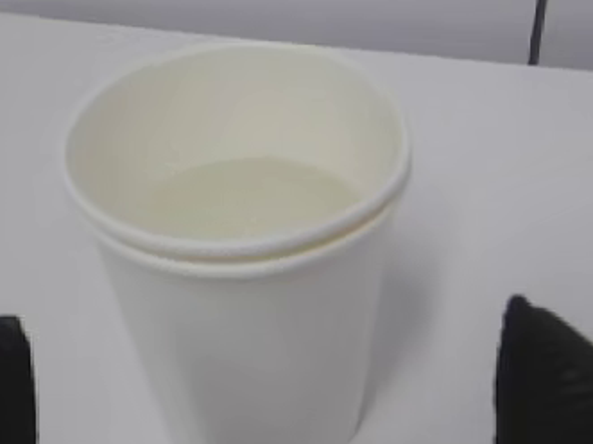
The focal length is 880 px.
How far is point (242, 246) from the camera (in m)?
0.158
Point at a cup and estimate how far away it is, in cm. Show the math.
Pixel: (239, 169)
Endpoints: (193, 48), (351, 436)
Span in pixels = √((351 - 193)² + (436 - 48)²) = 419 px
Real span ≈ 10.4 cm
Distance from the camera = focal length × real span / span in pixels = 880 × 10.4 / 419 = 21.8 cm
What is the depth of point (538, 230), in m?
0.286
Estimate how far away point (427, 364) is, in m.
0.245
